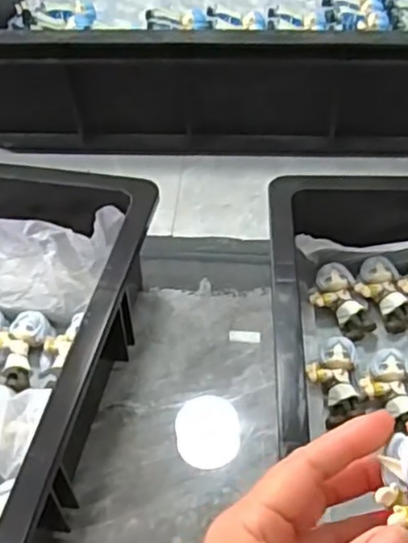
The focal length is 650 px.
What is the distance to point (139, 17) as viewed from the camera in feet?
2.360

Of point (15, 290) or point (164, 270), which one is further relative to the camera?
point (164, 270)

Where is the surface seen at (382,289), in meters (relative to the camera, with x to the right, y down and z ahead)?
(0.134, 0.014, 0.479)

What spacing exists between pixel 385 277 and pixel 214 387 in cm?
15.4

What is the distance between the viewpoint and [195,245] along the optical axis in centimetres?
55.3

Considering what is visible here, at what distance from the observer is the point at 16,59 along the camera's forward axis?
552mm

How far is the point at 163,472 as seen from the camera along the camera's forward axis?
1.357 ft

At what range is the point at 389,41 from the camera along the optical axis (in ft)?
1.757

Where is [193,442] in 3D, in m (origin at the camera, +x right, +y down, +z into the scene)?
(-0.007, 0.115, 0.427)

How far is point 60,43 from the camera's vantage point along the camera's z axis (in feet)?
1.775

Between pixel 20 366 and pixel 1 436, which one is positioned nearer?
pixel 1 436

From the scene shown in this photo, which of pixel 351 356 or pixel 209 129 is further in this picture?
pixel 209 129

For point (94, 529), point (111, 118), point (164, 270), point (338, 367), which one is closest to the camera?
point (94, 529)

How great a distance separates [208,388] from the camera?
0.455 meters

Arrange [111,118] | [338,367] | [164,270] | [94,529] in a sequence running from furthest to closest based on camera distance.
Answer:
[111,118]
[164,270]
[338,367]
[94,529]

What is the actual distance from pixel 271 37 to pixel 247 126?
0.280ft

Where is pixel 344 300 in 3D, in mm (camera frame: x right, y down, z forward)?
(104, 22, 471)

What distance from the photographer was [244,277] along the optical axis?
52.5 cm

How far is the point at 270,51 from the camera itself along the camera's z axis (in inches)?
21.59

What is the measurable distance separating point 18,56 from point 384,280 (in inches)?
13.72

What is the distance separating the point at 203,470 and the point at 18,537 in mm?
142

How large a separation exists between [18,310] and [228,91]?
26.3 centimetres

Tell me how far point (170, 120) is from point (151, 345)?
22.4 centimetres
